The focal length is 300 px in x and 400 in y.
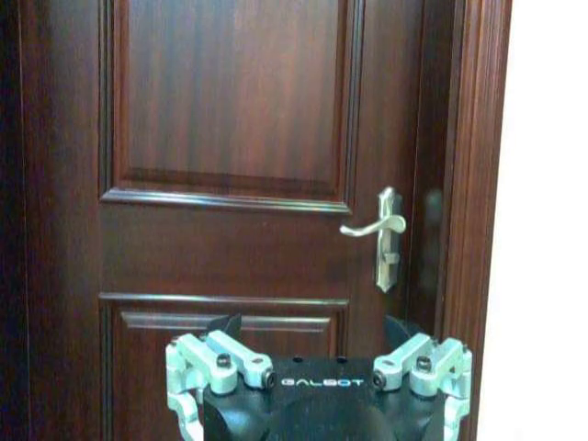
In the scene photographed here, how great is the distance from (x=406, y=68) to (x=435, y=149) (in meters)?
0.138

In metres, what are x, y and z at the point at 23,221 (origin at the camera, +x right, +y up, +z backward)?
(-0.501, 0.004, -0.545)

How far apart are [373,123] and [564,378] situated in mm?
495

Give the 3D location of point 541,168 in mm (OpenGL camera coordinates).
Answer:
(414, 71, -509)

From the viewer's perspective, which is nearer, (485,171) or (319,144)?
(485,171)

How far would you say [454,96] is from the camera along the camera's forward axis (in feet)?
1.593

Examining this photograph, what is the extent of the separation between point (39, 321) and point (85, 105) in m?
0.317

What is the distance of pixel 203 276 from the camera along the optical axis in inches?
22.65

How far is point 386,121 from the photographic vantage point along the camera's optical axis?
577 millimetres

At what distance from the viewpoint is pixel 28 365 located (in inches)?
22.32

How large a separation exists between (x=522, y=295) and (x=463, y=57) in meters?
0.325

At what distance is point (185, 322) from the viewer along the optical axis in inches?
22.77

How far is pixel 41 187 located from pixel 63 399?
0.307 metres

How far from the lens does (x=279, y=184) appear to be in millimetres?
574

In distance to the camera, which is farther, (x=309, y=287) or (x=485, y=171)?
(x=309, y=287)

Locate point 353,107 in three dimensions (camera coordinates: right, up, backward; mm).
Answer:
(104, 167, -573)

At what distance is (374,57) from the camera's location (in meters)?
0.569

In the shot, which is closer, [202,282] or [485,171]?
[485,171]

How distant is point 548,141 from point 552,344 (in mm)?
272

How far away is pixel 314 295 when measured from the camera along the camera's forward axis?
23.21 inches

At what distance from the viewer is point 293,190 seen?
576mm
